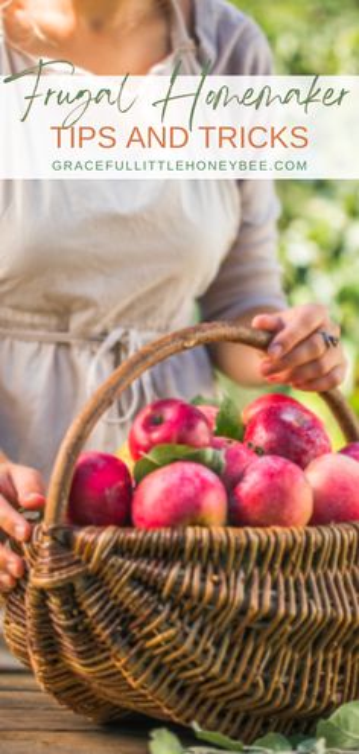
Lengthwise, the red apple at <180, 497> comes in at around 0.08 metres.
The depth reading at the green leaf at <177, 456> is 1.60 metres.
